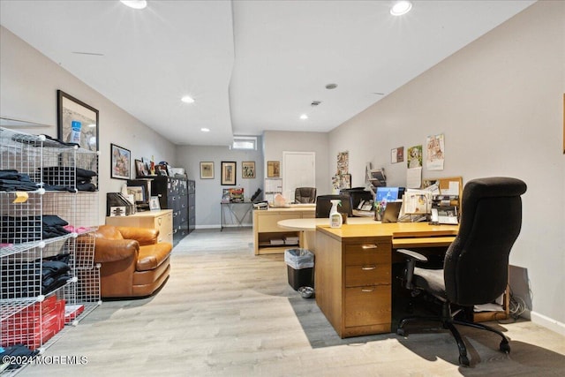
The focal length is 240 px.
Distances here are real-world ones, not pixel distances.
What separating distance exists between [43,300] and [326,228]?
226 cm

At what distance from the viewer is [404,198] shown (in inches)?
102

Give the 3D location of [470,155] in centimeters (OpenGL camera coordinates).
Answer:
(191, 33, -246)

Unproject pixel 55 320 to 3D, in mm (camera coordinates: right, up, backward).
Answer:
(-1800, -1041, -1918)

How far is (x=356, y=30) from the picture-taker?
218 centimetres

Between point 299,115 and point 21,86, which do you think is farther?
point 299,115

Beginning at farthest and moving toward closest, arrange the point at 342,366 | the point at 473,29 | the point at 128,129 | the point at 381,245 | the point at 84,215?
the point at 128,129 > the point at 84,215 > the point at 473,29 > the point at 381,245 > the point at 342,366

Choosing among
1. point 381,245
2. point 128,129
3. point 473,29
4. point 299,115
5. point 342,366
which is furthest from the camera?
point 299,115

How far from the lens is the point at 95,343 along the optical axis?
5.98 ft

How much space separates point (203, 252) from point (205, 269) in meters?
0.99

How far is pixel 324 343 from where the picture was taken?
1781mm

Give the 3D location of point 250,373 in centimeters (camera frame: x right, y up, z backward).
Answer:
(-20, -115, -151)

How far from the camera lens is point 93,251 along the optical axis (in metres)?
2.35

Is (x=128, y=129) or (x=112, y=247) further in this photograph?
(x=128, y=129)

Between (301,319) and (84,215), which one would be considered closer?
(301,319)

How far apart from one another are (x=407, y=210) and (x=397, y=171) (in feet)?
4.03

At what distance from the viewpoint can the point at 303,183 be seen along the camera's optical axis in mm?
6184

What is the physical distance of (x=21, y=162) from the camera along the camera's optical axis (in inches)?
76.2

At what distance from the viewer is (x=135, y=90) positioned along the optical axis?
310 centimetres

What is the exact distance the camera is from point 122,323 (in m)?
2.09

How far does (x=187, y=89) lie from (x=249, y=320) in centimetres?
275

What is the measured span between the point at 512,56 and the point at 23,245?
4.06 meters

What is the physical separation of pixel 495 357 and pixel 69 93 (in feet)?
14.6
